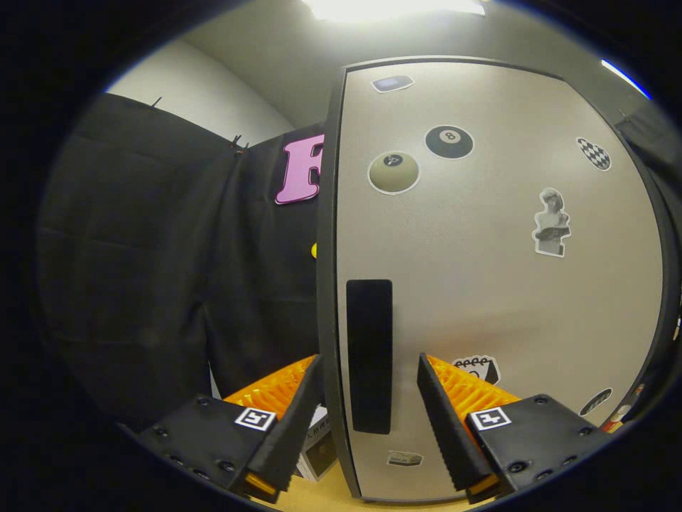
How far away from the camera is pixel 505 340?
123mm

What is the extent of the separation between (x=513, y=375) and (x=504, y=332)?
0.043 meters

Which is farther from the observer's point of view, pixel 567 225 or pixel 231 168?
pixel 231 168

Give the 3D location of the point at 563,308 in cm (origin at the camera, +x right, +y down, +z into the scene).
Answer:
(16.3, 4.4, 10.9)

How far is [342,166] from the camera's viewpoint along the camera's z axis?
19.5 cm

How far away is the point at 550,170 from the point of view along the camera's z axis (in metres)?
0.128

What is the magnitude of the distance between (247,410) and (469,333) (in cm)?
14.4

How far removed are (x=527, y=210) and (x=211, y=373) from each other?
1.034m

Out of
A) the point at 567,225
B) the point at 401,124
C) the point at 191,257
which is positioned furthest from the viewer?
the point at 191,257

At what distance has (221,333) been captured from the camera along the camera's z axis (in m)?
0.754

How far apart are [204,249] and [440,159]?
2.835ft

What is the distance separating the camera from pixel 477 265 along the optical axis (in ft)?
0.483

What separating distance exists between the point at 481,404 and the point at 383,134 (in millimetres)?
240

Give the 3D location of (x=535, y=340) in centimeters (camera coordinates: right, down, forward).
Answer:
(13.6, 6.9, 11.2)

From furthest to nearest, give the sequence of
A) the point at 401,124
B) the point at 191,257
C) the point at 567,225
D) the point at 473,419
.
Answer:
the point at 191,257, the point at 401,124, the point at 567,225, the point at 473,419

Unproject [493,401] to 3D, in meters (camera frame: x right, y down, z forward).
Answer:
(0.064, 0.074, 0.066)

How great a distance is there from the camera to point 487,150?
0.501 ft

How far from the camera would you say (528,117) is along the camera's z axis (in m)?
0.137

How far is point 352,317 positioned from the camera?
0.544 feet

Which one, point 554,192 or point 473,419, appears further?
point 554,192

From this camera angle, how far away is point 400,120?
7.32 inches

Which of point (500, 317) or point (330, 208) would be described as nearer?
point (500, 317)

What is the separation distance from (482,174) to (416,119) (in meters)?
0.092
